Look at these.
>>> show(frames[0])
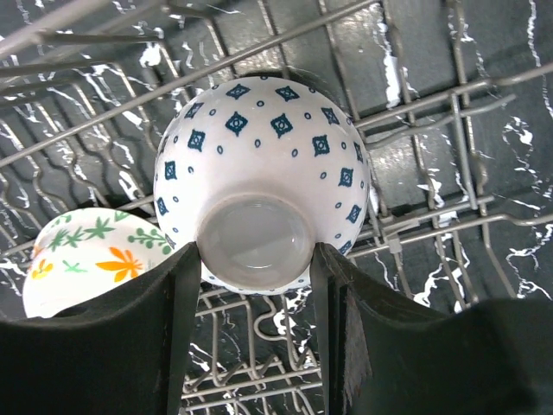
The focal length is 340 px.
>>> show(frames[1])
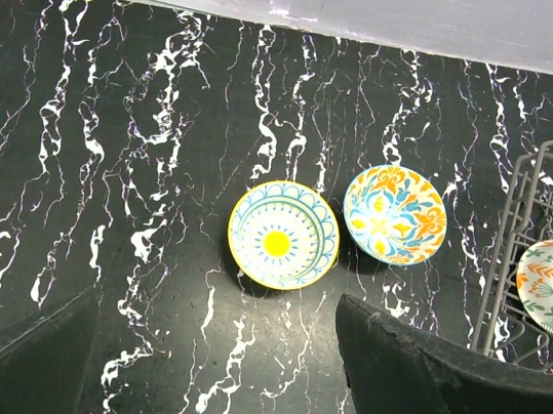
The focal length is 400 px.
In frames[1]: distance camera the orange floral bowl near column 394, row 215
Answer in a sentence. Along the camera's viewing axis, the orange floral bowl near column 394, row 215 is 500 mm out.
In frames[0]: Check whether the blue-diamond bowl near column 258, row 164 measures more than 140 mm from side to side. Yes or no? No
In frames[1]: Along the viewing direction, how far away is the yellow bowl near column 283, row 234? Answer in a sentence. Looking through the camera, the yellow bowl near column 283, row 234 is about 482 mm away.
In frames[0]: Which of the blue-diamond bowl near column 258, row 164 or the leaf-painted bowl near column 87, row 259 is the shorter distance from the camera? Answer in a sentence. Out of the blue-diamond bowl near column 258, row 164 and the leaf-painted bowl near column 87, row 259, closest to the camera is the blue-diamond bowl.
